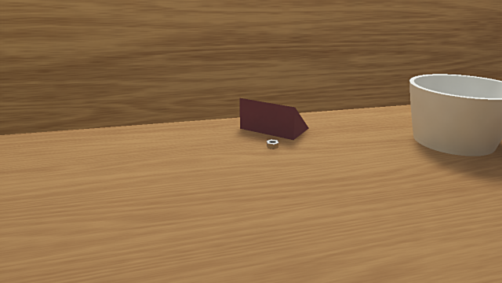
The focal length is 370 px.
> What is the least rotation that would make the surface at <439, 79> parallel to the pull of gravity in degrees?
9 degrees
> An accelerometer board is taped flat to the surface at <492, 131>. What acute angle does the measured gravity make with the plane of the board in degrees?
13 degrees
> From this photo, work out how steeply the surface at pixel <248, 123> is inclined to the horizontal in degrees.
90 degrees
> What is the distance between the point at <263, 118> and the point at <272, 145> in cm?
5.5 cm
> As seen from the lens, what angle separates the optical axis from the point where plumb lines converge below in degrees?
68 degrees
